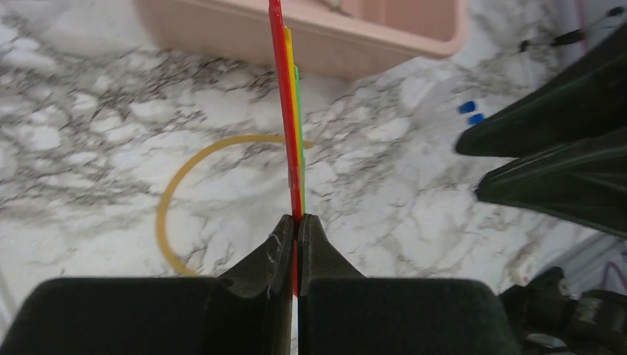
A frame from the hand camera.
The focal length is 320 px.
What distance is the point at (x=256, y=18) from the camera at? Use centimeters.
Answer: 23.9
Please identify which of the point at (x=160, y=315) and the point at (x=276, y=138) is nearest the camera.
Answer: point at (x=160, y=315)
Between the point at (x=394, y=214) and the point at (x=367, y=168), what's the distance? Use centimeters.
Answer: 7.2
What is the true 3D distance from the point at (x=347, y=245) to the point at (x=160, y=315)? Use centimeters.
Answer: 37.0
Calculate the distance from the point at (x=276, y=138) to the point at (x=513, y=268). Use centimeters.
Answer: 43.6
